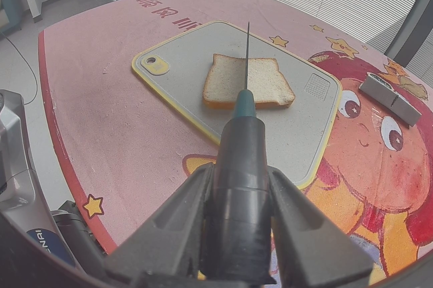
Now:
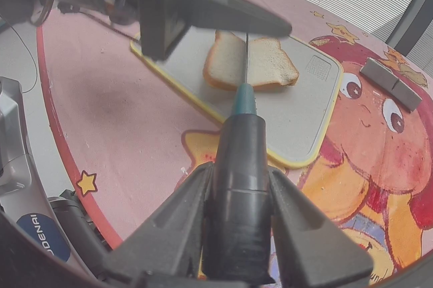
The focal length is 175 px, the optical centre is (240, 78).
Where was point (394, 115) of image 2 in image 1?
[392, 132]
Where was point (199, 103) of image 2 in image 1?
[198, 126]
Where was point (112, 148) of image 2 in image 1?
[116, 173]
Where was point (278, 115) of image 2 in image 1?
[276, 137]
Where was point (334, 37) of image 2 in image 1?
[333, 52]
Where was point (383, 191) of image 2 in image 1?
[379, 211]
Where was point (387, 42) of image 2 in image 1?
[387, 52]
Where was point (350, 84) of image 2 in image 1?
[348, 102]
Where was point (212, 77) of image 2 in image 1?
[209, 100]
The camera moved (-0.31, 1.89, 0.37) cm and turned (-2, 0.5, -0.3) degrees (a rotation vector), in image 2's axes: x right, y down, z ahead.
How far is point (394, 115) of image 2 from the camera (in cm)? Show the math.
Match in image 1: (392, 132)
Lens distortion: too large to triangulate
Depth by eye ~ 20.2 cm
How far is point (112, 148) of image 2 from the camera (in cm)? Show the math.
Match in image 1: (116, 173)
Lens distortion: too large to triangulate
Depth by eye ~ 11.8 cm
